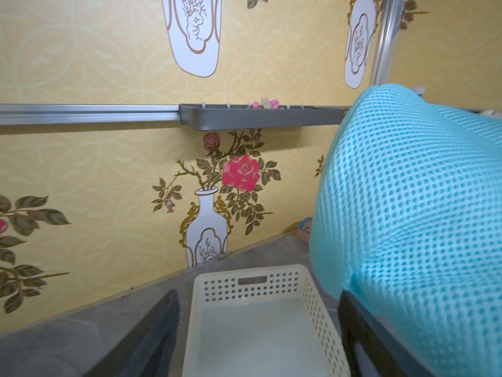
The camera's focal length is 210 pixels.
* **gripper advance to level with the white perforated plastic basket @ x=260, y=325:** 21 cm
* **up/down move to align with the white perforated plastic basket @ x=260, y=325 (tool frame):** down: 37 cm
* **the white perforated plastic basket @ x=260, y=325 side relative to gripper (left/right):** right
